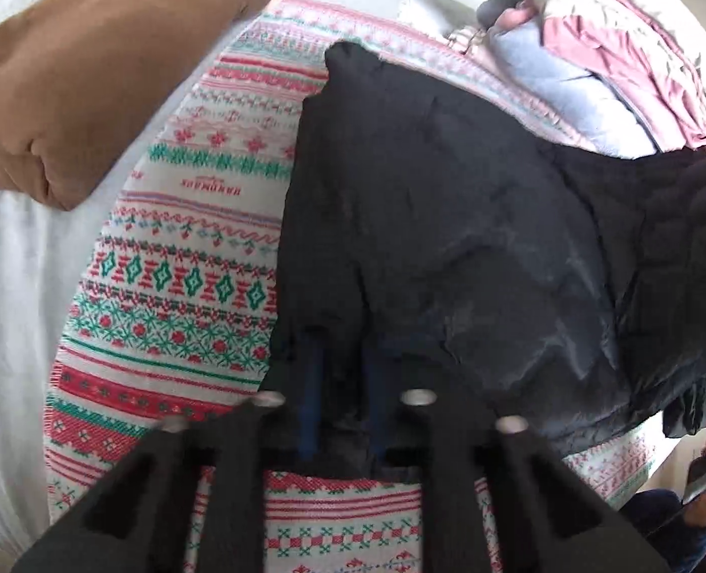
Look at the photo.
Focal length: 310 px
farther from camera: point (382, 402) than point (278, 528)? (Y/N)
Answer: N
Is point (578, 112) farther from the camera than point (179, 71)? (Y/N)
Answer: Y
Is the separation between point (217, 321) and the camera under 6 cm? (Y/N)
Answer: N
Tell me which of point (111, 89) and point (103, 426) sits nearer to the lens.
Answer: point (103, 426)
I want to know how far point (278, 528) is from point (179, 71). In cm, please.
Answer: 33.5 cm
